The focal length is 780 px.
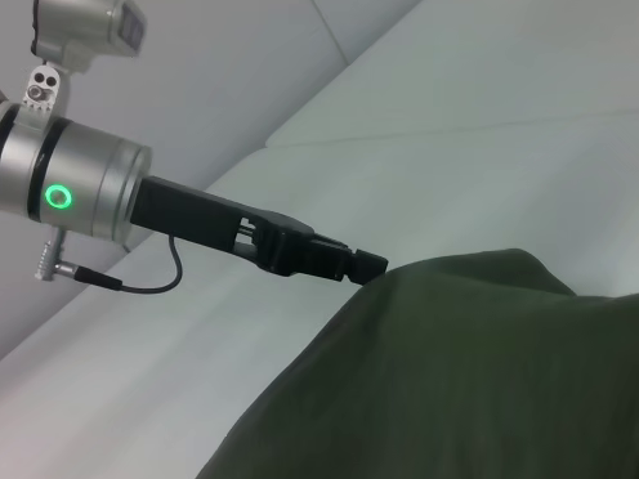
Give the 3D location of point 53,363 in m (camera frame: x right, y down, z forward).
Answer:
(-0.249, 0.117, 0.749)

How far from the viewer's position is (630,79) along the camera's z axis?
56.9cm

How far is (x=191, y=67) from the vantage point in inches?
37.57

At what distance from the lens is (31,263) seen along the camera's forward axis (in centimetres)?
87.5

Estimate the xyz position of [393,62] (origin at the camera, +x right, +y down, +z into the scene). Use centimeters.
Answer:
(9.0, -21.5, 94.9)

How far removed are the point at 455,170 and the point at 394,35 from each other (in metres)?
0.494

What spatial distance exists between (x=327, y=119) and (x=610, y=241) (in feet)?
1.724

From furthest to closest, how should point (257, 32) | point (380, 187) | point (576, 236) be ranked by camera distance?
point (257, 32), point (380, 187), point (576, 236)

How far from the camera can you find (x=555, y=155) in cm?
53.8

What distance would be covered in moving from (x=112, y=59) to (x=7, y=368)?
1.162 ft

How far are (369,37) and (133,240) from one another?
439 mm

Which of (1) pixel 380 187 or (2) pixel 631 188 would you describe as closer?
(2) pixel 631 188

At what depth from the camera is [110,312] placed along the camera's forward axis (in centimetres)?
77.7

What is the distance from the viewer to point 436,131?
2.279 feet

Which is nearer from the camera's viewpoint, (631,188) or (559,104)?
(631,188)

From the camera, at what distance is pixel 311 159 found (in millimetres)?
822

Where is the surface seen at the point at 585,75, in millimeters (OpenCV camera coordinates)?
(212, -131, 618)

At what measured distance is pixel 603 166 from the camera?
1.609 ft

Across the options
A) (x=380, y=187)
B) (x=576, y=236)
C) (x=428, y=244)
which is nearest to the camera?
(x=576, y=236)

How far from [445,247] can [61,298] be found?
53.1cm

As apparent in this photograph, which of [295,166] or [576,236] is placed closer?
[576,236]

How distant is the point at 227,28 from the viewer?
97.5 cm

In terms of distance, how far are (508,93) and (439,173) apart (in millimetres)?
115
